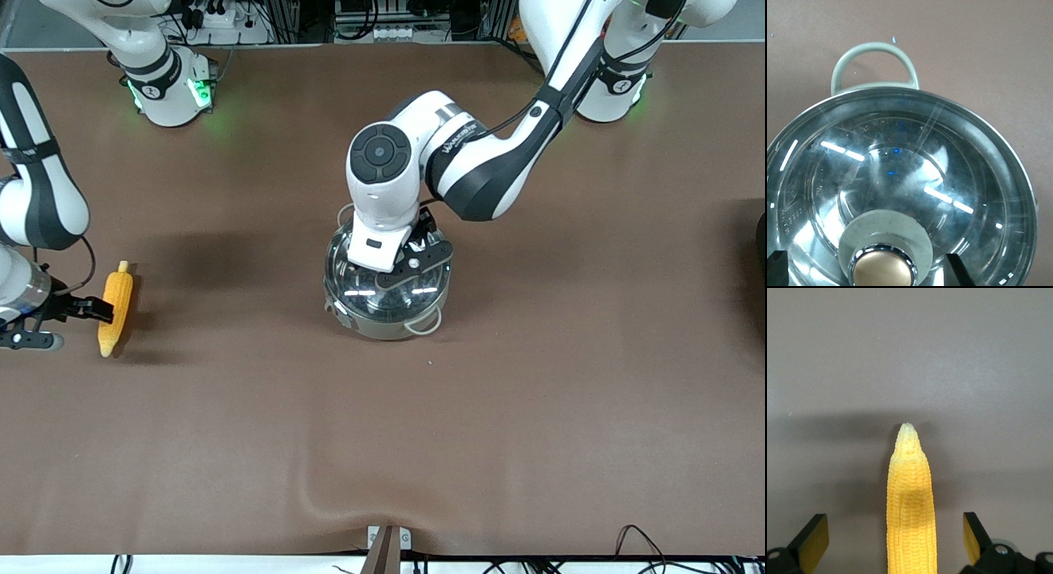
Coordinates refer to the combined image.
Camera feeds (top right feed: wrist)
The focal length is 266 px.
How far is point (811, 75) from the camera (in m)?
0.329
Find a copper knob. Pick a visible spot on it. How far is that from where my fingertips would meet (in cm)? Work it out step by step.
Where the fingertips would meet: pixel (866, 266), depth ≈ 16.4 cm
Copper knob: pixel (882, 272), depth ≈ 15.7 cm
Forward = object depth - fingertip depth = 15.7 - 16.4 = -0.7 cm
Right of the fingertips ≈ 1.0 cm
Down from the fingertips ≈ 0.0 cm
Distance = √(forward² + right² + down²) = √((-0.7)² + 1.0² + 0.0²) = 1.2 cm
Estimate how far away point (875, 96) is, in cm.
20.0
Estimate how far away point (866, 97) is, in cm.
20.0
